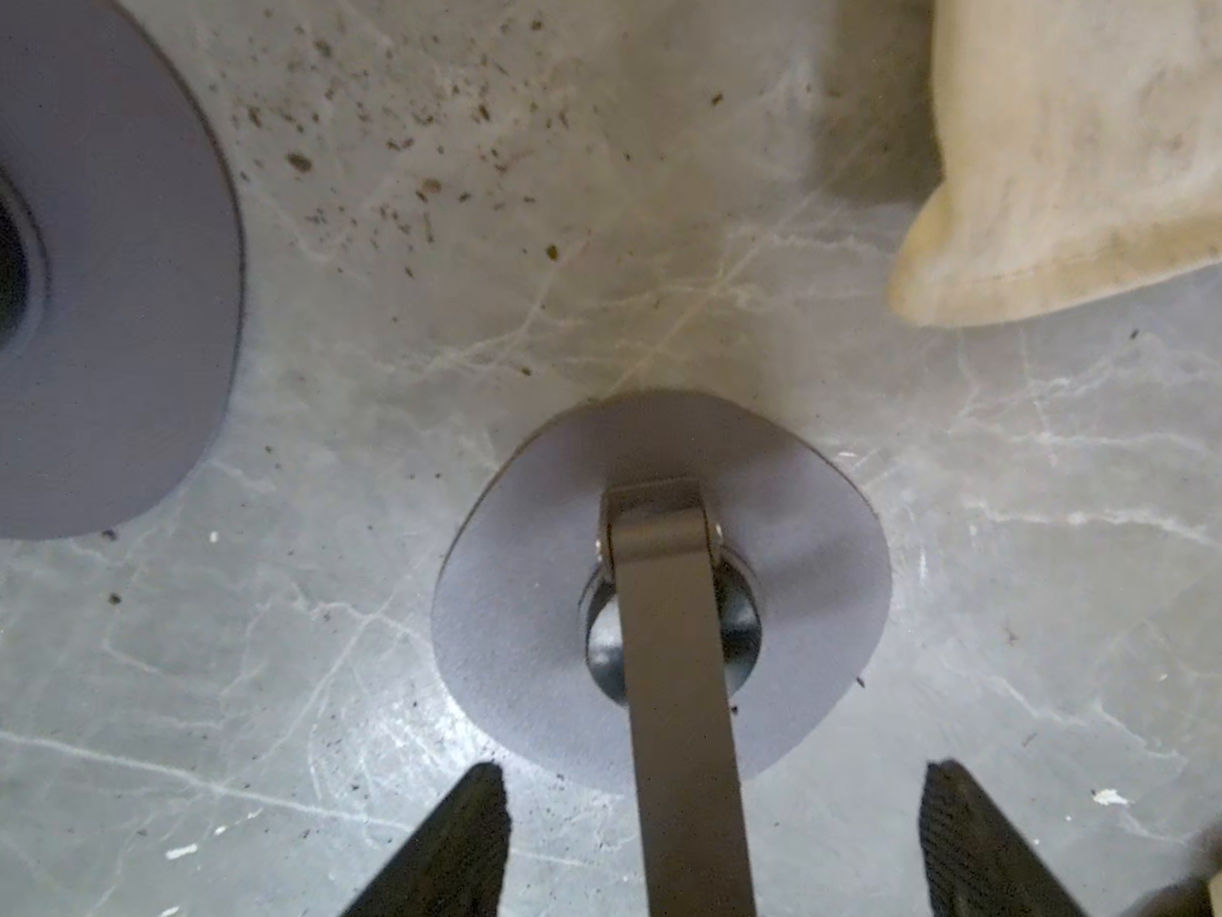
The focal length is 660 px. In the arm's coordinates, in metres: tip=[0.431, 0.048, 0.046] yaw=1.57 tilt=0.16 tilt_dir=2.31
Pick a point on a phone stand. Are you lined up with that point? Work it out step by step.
Phone stand: at (676, 667)
Spot straight below the gripper: (708, 802)
Gap right in the image ≈ -0.004 m
Gap up in the image ≈ 0.017 m
Image right, in the arm's axes = (cos(yaw), sin(yaw)) = (cos(1.57), sin(1.57)) = (0.001, 1.000)
Image up, in the arm's axes = (-sin(yaw), cos(yaw)) = (-1.000, 0.001)
Move = gap right * image right + gap up * image up = -0.004 * (0.001, 1.000) + 0.017 * (-1.000, 0.001) = (-0.017, -0.004) m
Goal = tip + move = (0.431, 0.048) + (-0.017, -0.004) = (0.414, 0.044) m
Distance to move = sqrt((-0.017)^2 + (-0.004)^2) = 0.017 m
Lined up (within 0.02 m)? 0.017 < 0.02, so yes
